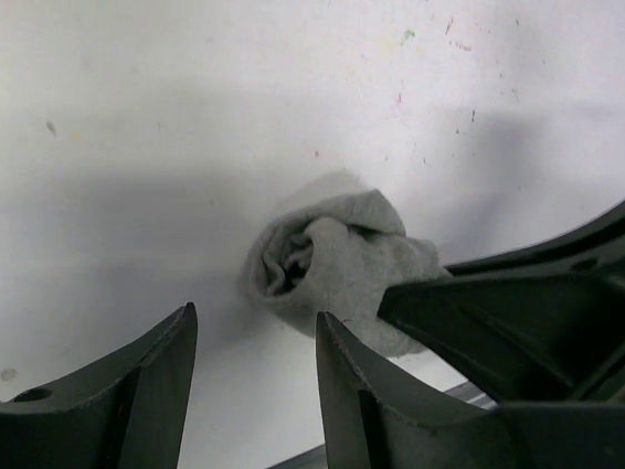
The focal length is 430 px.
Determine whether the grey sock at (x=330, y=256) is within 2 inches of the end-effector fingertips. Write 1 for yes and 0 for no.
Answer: 1
